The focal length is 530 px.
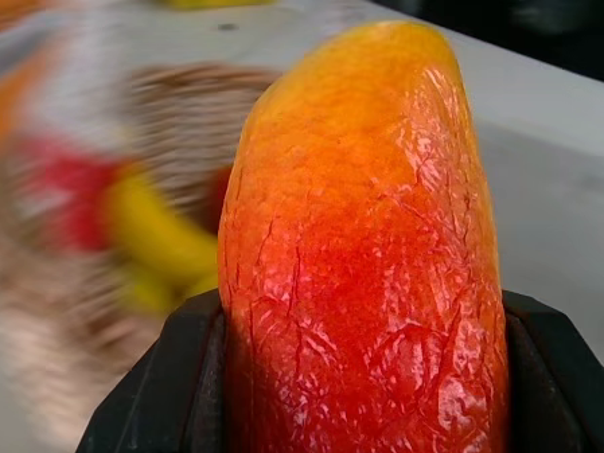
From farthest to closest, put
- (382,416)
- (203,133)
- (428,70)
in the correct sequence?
1. (203,133)
2. (428,70)
3. (382,416)

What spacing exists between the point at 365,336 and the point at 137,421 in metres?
0.03

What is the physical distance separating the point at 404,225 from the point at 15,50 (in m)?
0.35

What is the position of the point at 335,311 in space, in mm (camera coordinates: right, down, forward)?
(4, 11, 69)

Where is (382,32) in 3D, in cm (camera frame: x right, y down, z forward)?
(1.5, -3.6, 10.1)

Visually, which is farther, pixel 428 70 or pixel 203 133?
pixel 203 133

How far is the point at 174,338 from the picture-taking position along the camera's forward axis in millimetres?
72

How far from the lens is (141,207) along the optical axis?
0.24 m

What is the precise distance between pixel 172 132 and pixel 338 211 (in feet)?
0.78

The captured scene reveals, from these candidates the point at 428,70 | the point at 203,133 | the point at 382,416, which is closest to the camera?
the point at 382,416

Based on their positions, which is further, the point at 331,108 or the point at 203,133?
the point at 203,133

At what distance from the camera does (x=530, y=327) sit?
0.241ft

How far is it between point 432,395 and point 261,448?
23mm

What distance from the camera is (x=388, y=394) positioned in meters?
0.06

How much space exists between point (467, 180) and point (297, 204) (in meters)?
0.03

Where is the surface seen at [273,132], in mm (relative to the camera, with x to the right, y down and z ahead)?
(-5, -15, 88)

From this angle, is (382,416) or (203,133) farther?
(203,133)

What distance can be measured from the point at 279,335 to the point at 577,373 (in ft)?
0.12

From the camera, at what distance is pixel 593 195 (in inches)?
18.47

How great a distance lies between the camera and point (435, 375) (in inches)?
2.55

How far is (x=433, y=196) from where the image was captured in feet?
0.25

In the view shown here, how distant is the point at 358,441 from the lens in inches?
2.47

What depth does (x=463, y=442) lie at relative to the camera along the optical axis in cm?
6.3
